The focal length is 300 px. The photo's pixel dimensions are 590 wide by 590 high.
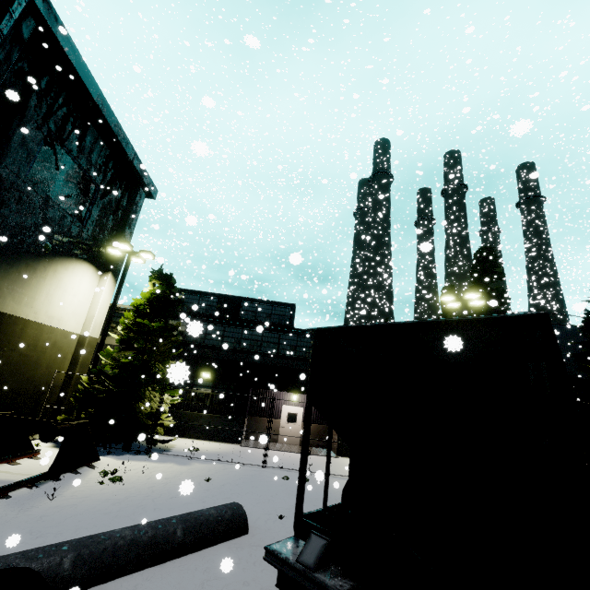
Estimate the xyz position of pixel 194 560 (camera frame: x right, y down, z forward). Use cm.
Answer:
(-203, 538, 597)

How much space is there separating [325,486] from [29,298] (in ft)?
48.3

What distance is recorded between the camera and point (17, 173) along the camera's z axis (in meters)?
11.4

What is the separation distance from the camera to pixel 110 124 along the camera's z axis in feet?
48.8

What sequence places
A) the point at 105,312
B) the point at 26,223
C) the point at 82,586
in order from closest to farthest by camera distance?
the point at 82,586 → the point at 26,223 → the point at 105,312

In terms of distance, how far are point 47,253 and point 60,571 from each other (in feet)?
42.8

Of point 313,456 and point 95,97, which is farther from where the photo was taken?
point 313,456

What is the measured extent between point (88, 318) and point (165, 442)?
8.12 meters

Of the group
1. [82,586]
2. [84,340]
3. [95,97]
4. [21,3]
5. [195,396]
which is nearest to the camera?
[82,586]

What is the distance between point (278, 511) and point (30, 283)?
13.5 m

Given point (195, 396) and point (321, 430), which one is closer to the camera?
point (195, 396)

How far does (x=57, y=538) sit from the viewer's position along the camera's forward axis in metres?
6.13

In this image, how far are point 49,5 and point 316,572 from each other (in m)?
18.0

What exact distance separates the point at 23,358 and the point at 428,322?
1651 centimetres

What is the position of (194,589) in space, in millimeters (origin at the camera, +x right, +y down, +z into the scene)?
(-1746, 5140, 5148)

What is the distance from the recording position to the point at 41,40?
37.2ft

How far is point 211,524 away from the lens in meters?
6.80

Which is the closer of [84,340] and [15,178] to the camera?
[15,178]

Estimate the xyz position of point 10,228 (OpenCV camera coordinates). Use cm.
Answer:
(-1104, -259, 1145)

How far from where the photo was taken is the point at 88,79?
512 inches

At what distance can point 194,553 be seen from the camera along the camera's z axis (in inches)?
245

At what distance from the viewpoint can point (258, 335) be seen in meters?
20.7

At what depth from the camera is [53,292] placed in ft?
46.1
